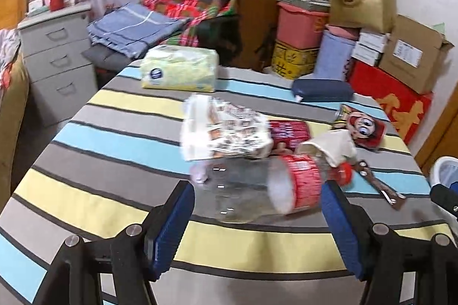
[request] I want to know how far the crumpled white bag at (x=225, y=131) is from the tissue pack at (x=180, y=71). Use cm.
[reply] Around 20.2 cm.
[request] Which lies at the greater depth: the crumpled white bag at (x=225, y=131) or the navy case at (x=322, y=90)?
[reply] The navy case sits farther back.
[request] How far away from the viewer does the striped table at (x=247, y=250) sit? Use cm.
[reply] 18.4 cm or so.
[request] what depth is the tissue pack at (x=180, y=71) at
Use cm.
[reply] 35.7 cm.
